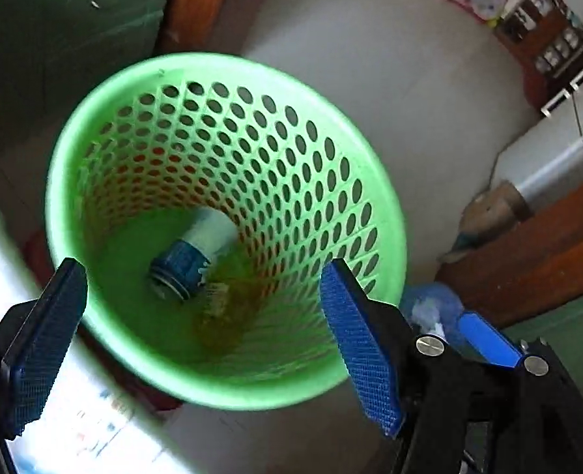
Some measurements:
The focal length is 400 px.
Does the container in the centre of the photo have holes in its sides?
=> Yes, its sides are covered with holes.
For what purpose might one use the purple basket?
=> The basket is green, not purple; it could hold small items.
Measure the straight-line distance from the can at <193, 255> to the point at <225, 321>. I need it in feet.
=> 0.3 feet
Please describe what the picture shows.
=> A gripper with dark, ribbed fingers is positioned over a bright green perforated basket that contains a small blue and white cylindrical object and a translucent yellowish item.
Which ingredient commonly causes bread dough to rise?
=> Yeast.
